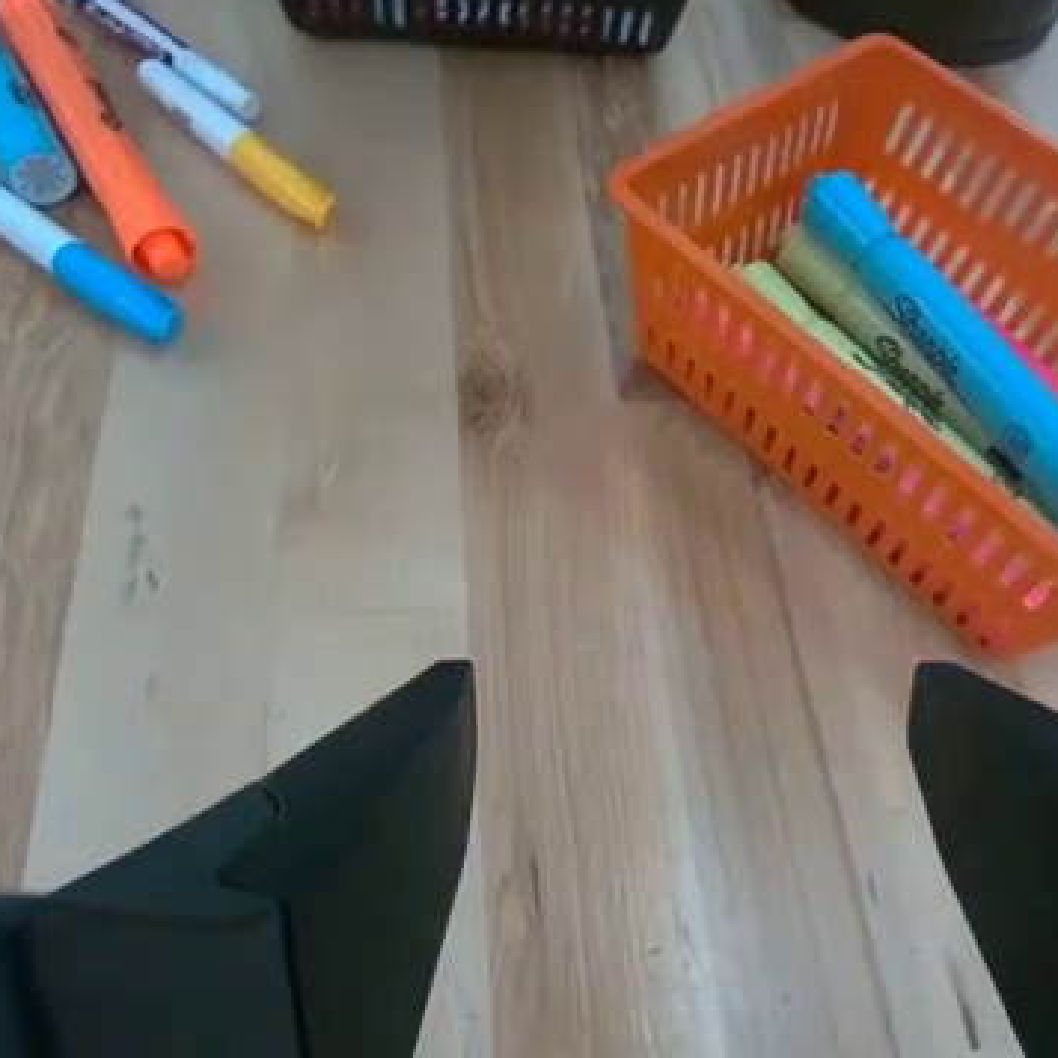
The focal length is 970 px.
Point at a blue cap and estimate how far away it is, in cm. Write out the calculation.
Position in the image: (96, 280)
Endpoints: (54, 254), (177, 332)
Apparent size = √((177 - 54)² + (332 - 254)²) = 146 px
Real size ≈ 3.8 cm
Depth = focal length × real size / apparent size = 970 × 3.8 / 146 = 25.2 cm
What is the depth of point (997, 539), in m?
0.20
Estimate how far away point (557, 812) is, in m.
0.20
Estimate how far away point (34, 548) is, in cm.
21.6
